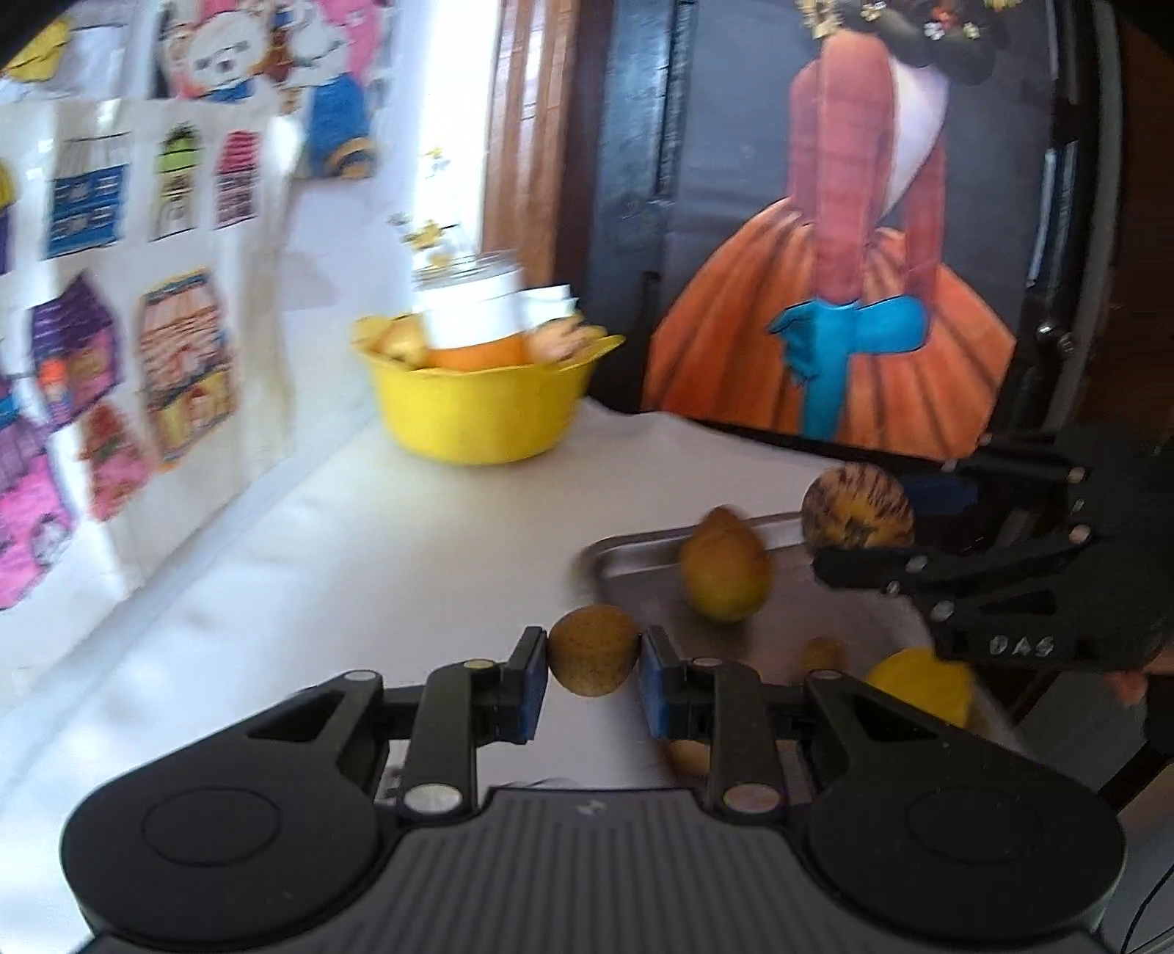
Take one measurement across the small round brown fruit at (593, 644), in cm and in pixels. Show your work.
Physical span ≈ 2.5 cm
Edge pixels: (593, 605), (593, 696)
Apparent span = 696 − 605 = 91 px
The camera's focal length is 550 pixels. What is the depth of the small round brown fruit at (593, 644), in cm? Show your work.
Distance from the camera = focal length × physical span ÷ apparent span = 550 × 2.5 ÷ 91 = 15.1 cm
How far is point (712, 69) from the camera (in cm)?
51.8
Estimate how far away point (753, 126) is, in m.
0.556
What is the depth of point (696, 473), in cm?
45.6
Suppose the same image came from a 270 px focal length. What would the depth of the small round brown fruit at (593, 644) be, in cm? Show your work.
Distance from the camera = focal length × physical span ÷ apparent span = 270 × 2.5 ÷ 91 = 7.4 cm
